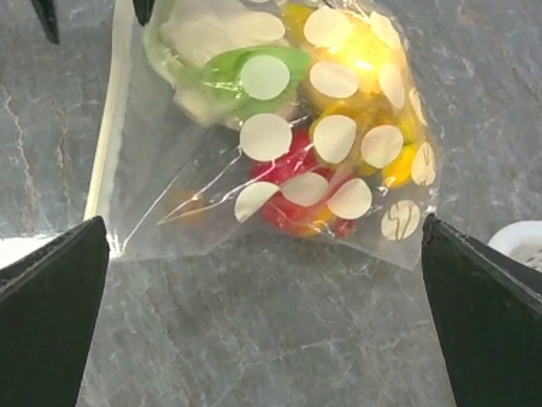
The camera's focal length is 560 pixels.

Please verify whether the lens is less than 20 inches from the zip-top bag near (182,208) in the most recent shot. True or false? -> true
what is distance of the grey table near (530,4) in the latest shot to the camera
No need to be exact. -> Roughly 22 inches from the viewpoint.
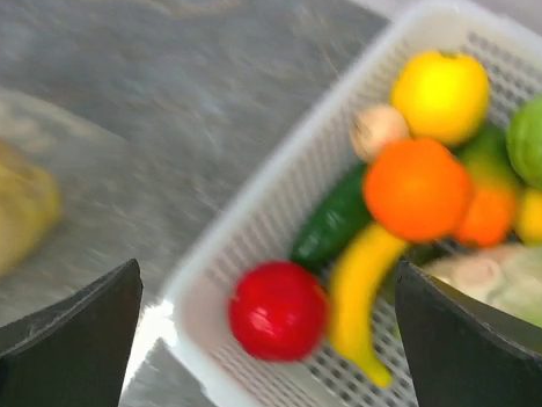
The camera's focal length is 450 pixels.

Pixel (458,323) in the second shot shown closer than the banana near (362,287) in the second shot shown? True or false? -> true
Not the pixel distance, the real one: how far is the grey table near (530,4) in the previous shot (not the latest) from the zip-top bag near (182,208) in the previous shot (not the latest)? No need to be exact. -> Close to 18 inches.
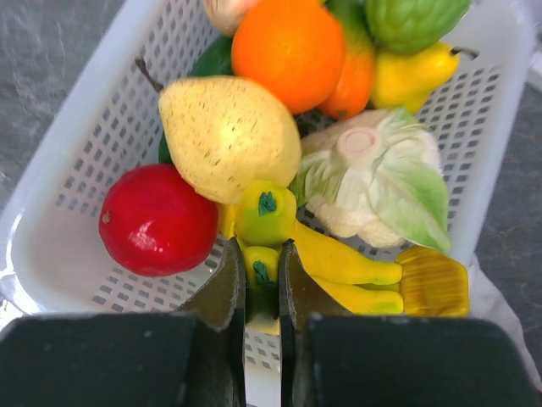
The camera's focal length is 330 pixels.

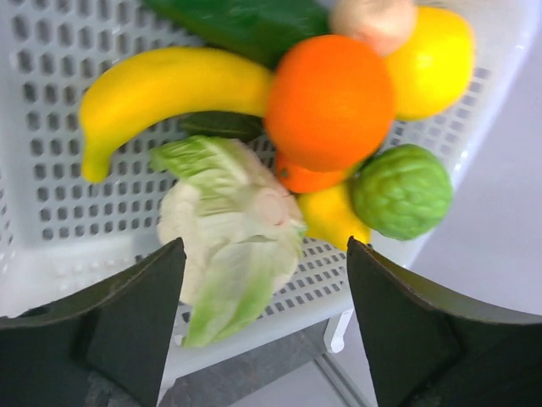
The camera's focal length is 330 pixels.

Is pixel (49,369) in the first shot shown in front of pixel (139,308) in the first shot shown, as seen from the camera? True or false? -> true
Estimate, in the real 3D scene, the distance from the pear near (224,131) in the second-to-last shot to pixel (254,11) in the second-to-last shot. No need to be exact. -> Straight line: 4 inches.
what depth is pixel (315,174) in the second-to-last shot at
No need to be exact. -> That's 10 inches.
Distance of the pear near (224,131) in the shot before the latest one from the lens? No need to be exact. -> Close to 7 inches.
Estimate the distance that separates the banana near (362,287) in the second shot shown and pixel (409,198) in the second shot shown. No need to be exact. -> approx 3 inches
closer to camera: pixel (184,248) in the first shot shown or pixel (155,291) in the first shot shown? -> Pixel (184,248) in the first shot shown is closest.
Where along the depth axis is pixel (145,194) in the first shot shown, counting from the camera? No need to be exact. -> I'd say 12 inches.
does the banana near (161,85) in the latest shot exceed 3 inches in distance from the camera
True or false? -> true
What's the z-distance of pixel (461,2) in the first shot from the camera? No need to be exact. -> I'd say 21 inches.
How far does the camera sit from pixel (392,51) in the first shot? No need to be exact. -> Around 14 inches.
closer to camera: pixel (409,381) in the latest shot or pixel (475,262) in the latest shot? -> It's pixel (409,381) in the latest shot.
